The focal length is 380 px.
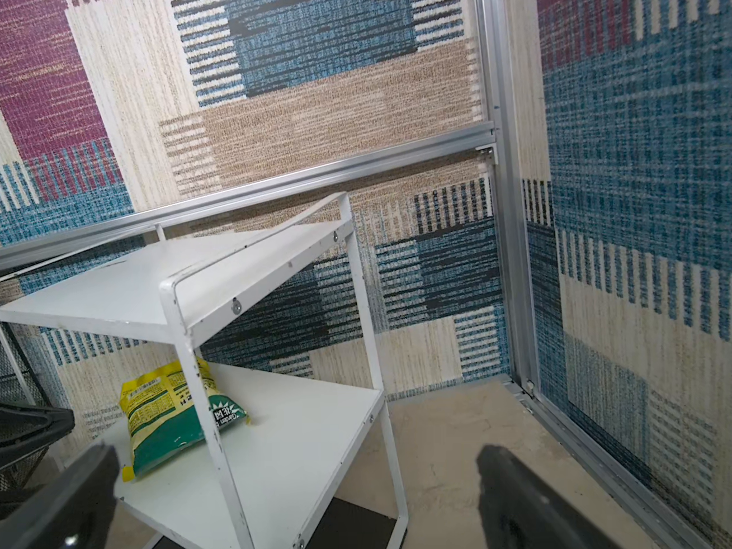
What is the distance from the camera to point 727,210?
0.36m

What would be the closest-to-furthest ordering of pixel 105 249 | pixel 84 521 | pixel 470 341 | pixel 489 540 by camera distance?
pixel 84 521, pixel 489 540, pixel 105 249, pixel 470 341

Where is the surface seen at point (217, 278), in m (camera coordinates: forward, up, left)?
(0.259, -0.003, 0.109)

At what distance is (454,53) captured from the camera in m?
0.57

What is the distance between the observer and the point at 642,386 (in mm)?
506

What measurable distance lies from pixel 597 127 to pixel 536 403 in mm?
408

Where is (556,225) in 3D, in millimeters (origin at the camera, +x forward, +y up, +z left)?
(566, 64, -250)

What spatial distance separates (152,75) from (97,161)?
0.477 ft

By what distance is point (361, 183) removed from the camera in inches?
23.69

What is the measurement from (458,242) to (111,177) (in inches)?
22.13

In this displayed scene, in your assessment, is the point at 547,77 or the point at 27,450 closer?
the point at 27,450

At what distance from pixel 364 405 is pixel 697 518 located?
38.1cm

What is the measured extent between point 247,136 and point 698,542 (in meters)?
0.68

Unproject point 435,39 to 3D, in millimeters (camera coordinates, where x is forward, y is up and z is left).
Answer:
(561, 320, -95)

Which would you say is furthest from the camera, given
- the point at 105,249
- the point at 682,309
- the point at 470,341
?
the point at 470,341

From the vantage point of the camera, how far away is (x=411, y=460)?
56.1cm

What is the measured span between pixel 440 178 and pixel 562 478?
0.40 meters

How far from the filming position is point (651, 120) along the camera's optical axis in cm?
39.7

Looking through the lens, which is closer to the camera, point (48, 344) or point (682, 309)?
point (682, 309)

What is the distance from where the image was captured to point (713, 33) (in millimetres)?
330

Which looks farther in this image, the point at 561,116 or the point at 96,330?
the point at 561,116

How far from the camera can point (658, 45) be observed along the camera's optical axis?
14.49 inches

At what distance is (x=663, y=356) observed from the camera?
466 mm
